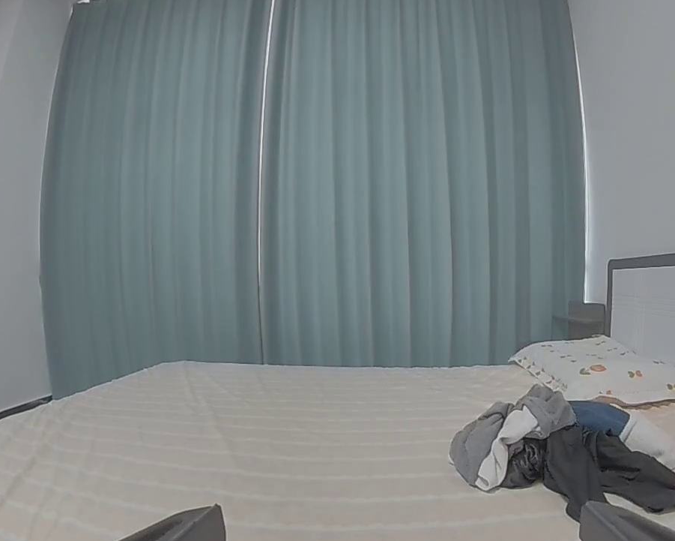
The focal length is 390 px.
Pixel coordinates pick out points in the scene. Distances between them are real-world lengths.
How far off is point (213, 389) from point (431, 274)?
3.799 feet

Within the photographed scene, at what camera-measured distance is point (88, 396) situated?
1158 mm

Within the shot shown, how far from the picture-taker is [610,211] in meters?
1.485

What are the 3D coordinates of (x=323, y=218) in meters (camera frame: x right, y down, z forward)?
(-0.075, -0.266, 2.018)

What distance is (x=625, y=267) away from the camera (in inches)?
50.79

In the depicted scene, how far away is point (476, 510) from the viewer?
49.7 centimetres

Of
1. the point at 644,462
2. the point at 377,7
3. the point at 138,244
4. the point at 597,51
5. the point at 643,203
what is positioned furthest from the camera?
the point at 138,244

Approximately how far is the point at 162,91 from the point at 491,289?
220.8cm

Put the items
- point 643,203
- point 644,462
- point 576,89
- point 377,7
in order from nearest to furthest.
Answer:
point 644,462
point 643,203
point 576,89
point 377,7

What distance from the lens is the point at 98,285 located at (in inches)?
89.85

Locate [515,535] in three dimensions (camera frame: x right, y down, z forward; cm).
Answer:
(23.6, 36.1, 42.0)

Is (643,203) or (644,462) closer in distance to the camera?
(644,462)

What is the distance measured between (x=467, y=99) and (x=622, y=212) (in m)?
0.979

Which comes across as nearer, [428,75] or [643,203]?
[643,203]

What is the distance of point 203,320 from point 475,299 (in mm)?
1466

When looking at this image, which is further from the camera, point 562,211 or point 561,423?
point 562,211

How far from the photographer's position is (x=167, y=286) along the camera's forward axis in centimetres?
218.3

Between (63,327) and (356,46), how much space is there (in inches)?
97.82

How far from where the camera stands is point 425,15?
195.0cm

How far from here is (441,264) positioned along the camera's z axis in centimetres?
189.9

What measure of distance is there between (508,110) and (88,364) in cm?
290.8

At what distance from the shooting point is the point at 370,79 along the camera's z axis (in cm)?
199.1

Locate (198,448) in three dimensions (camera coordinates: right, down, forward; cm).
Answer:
(-31.3, 37.4, 77.8)
